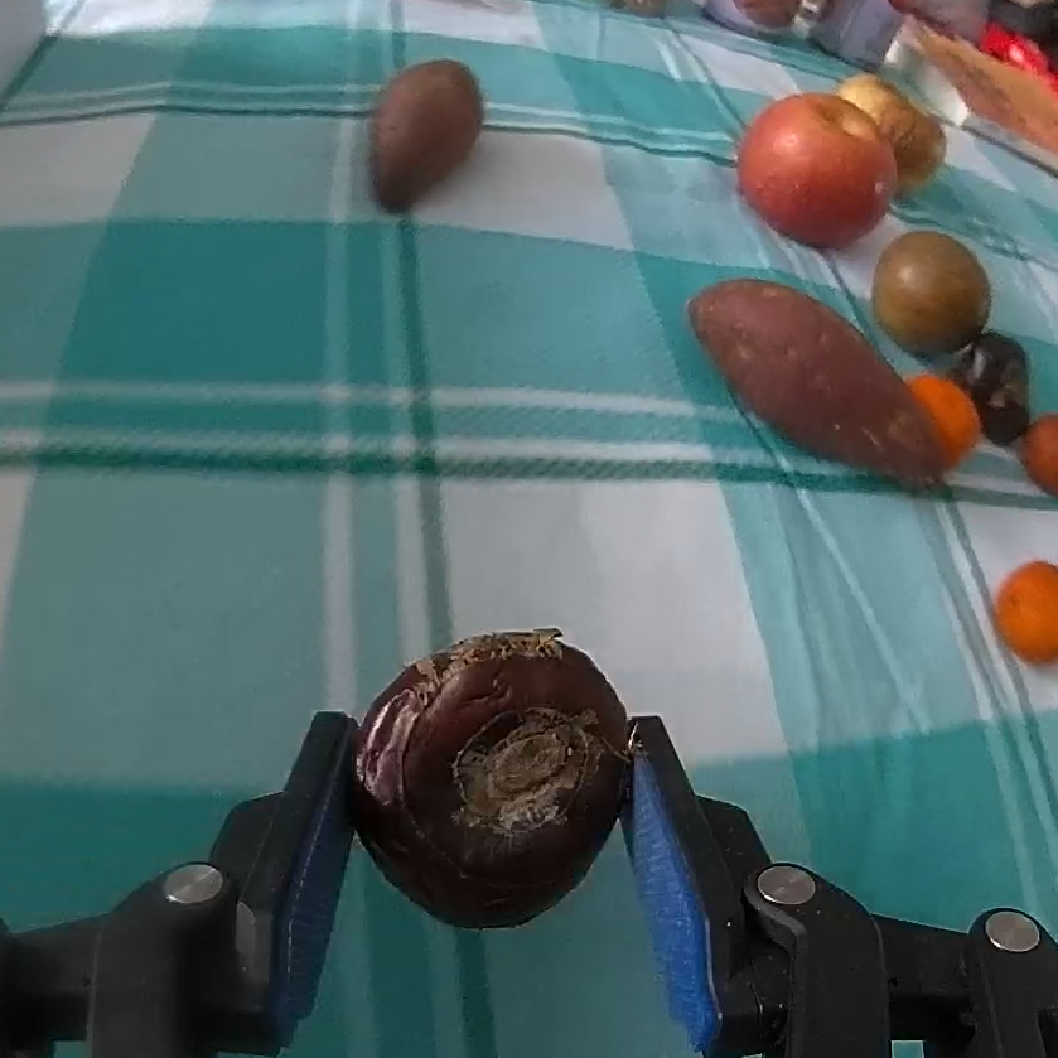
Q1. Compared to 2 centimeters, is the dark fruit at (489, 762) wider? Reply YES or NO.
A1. YES

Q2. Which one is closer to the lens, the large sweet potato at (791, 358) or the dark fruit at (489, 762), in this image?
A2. Should be the dark fruit.

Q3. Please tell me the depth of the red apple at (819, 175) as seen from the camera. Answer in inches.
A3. Roughly 10.2 inches.

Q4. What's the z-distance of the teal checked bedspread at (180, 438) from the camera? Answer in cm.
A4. Looks like 18.5 centimeters.

